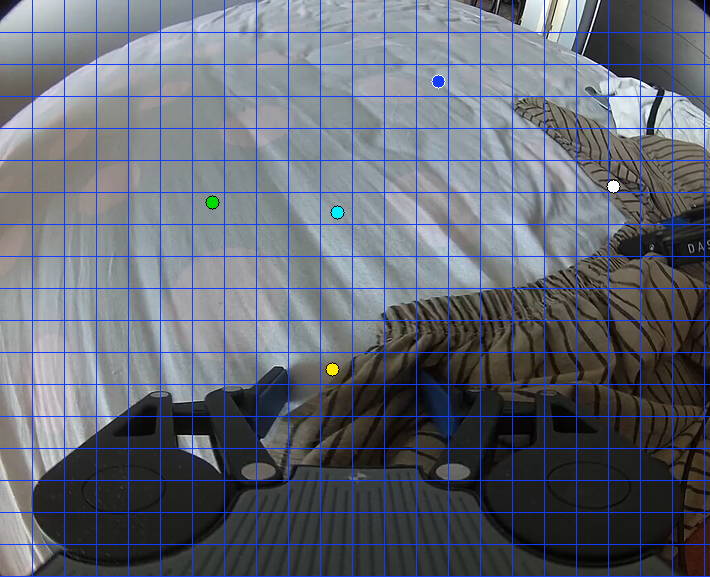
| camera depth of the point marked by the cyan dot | 206 mm |
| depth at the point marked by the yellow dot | 156 mm |
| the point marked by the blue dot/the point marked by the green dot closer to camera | The point marked by the green dot |
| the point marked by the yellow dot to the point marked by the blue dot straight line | 346 mm |
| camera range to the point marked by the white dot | 235 mm |
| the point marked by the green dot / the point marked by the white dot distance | 352 mm |
